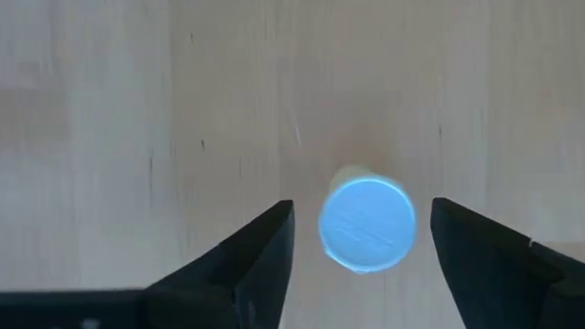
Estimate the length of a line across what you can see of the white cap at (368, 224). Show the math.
True size ≈ 2.6 cm
Opposite edges: (319, 224), (414, 224)
Size in pixels = 414 − 319 = 95 px
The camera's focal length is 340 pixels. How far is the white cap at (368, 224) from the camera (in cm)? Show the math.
Depth = focal length × true size / size in pixels = 340 × 2.6 / 95 = 9.3 cm
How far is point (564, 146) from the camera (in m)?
0.153
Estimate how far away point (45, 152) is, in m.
0.156
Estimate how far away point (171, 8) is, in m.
0.151
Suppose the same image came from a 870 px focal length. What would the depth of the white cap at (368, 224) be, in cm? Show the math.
Depth = focal length × true size / size in pixels = 870 × 2.6 / 95 = 23.8 cm
